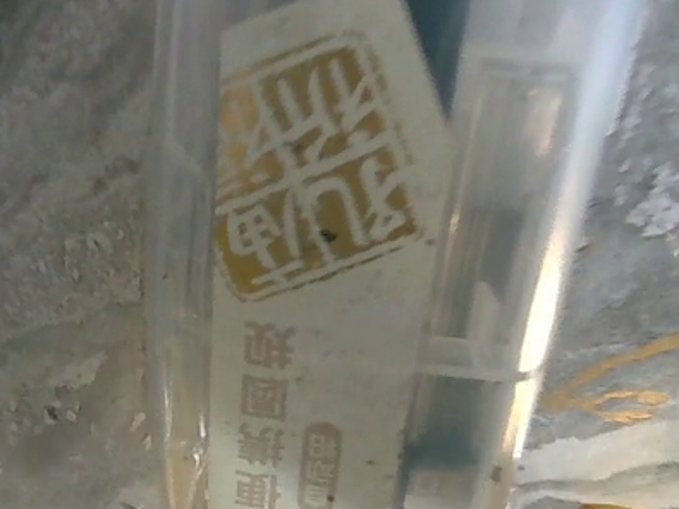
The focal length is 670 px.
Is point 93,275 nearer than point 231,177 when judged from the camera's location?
No

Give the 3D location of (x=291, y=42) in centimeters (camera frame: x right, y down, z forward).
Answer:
(-0.4, -1.9, 6.2)

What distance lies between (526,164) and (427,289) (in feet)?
0.050

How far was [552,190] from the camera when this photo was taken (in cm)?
6.6

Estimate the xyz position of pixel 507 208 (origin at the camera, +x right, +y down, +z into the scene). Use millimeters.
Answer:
(16, -4, 66)

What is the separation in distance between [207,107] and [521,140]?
3.0 cm

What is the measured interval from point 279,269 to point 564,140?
0.098 ft

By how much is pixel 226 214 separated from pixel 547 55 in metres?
0.033

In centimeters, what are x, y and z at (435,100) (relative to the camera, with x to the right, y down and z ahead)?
(0.9, -1.4, 6.2)

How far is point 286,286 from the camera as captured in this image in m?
0.068

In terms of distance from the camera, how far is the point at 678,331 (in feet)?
0.291

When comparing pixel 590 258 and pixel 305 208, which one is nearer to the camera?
pixel 305 208

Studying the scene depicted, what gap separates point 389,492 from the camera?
0.076 meters

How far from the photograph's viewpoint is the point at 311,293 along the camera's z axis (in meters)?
0.068

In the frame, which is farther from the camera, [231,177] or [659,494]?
[659,494]

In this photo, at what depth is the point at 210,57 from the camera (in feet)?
0.208

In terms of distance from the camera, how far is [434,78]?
6.2 centimetres

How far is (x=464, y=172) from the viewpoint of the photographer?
64 mm

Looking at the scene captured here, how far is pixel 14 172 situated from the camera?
0.085 meters
